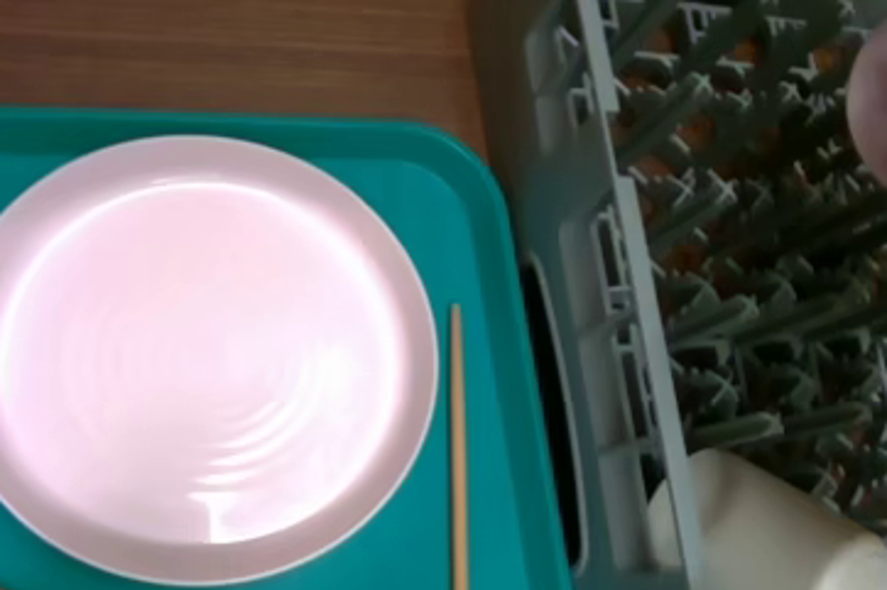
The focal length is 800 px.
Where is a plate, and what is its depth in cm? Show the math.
Pixel: (189, 361)
Edges: (191, 138), (191, 583)
Span in pixels = 583 − 138 = 445 px
Actual span ≈ 18.5 cm
Depth = focal length × actual span ÷ span in pixels = 800 × 18.5 ÷ 445 = 33.3 cm
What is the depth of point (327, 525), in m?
0.336
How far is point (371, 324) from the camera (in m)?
0.368
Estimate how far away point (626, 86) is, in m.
0.439
